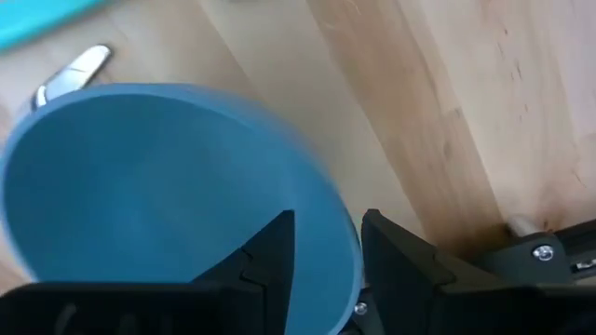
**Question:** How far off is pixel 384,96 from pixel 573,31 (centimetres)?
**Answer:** roughly 8.5 centimetres

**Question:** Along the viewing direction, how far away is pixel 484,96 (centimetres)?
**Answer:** roughly 15.2 centimetres

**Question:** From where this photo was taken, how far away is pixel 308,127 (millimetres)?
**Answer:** roughly 172 millimetres

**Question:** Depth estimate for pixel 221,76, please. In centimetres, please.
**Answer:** roughly 16.5 centimetres

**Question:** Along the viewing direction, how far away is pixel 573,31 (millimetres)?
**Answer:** roughly 135 millimetres

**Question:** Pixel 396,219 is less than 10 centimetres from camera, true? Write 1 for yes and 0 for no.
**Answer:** 0

